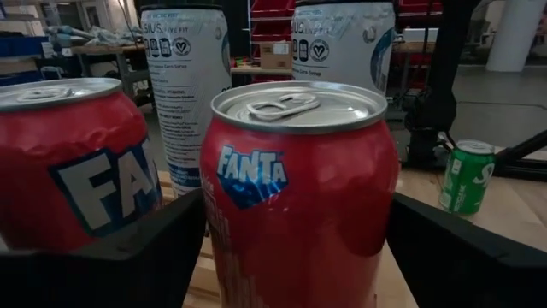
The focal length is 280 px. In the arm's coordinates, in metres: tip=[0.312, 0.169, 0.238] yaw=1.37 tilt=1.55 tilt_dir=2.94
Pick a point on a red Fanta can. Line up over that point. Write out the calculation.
Red Fanta can: at (298, 188)
Going straight down, the gripper lands at: (300, 204)
Gap right in the image ≈ -0.002 m
Gap up in the image ≈ -0.033 m (as if seen from straight overhead; perspective puts the point's pixel above the landing spot)
Image right, in the arm's axes = (cos(yaw), sin(yaw)) = (cos(1.37), sin(1.37)) = (0.199, 0.980)
Image up, in the arm's axes = (-sin(yaw), cos(yaw)) = (-0.980, 0.199)
Move = gap right × image right + gap up × image up = -0.002 × (0.199, 0.980) + (-0.033) × (-0.980, 0.199) = (0.032, -0.009) m
New position = tip + move = (0.312, 0.169) + (0.032, -0.009) = (0.344, 0.160) m
Length of the move = √(0.032² + (-0.009)²) = 0.033 m
Lined up before moving (within 0.02 m)? 0.033 ≥ 0.02, so no
